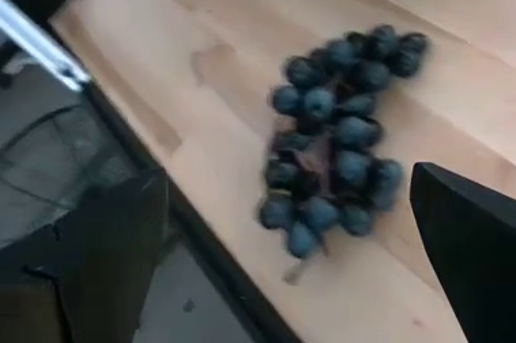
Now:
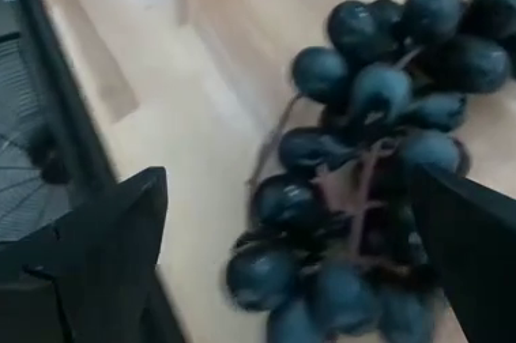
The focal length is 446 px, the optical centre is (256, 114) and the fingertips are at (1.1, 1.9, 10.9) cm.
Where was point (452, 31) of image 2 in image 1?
[353, 62]
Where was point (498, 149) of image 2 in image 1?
[404, 121]
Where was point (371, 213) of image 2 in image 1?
[332, 170]
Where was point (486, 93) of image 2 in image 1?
[384, 89]
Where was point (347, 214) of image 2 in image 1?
[317, 172]
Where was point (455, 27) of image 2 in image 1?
[355, 59]
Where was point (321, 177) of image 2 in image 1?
[297, 155]
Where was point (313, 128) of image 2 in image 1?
[291, 130]
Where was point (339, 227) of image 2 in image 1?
[315, 180]
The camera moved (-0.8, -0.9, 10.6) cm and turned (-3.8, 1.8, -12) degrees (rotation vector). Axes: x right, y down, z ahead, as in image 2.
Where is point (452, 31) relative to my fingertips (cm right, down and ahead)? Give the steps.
Same point in image 1: (353, 62)
Lens distortion: small
With the camera's turn undone = (353, 62) rotated by (3.8, -1.8, 12) degrees = (351, 52)
Parallax in x = 351 - 452 = -101 px
Pixels from centre = 351 - 256 = 95 px
Depth = (focal length · move right - pixels from centre · move ahead) / parallax = (446 · (-0.8) - 95 · 10.6) / (-101) = (-356.8 - 1007) / (-101) = -1363.8 / (-101) = 13.5 cm
Right of the camera = (x - centre x) · depth / focal length = (452 - 256) · 13.5 / 446 = 5.9 cm
Down from the camera = (y - centre y) · depth / focal length = (31 - 114) · 13.5 / 446 = -2.5 cm
From the fingertips = (right, down, depth) - fingertips = (5.9, -2.5, 13.5) - (1.1, 1.9, 10.9) = (4.8, -4.4, 2.6) cm
Between the fingers? no
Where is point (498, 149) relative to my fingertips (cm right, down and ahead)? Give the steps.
Same point in image 1: (404, 121)
Lens distortion: small
With the camera's turn undone = (404, 121) rotated by (3.8, -1.8, 12) degrees = (387, 121)
Parallax in x = 387 - 498 = -111 px
Pixels from centre = 387 - 256 = 131 px
Depth = (focal length · move right - pixels from centre · move ahead) / parallax = (446 · (-0.8) - 131 · 10.6) / (-111) = (-356.8 - 1388.6) / (-111) = -1745.4 / (-111) = 15.7 cm
Right of the camera = (x - centre x) · depth / focal length = (498 - 256) · 15.7 / 446 = 8.5 cm
Down from the camera = (y - centre y) · depth / focal length = (149 - 114) · 15.7 / 446 = 1.2 cm
From the fingertips = (right, down, depth) - fingertips = (8.5, 1.2, 15.7) - (1.1, 1.9, 10.9) = (7.4, -0.7, 4.8) cm
Between the fingers? no
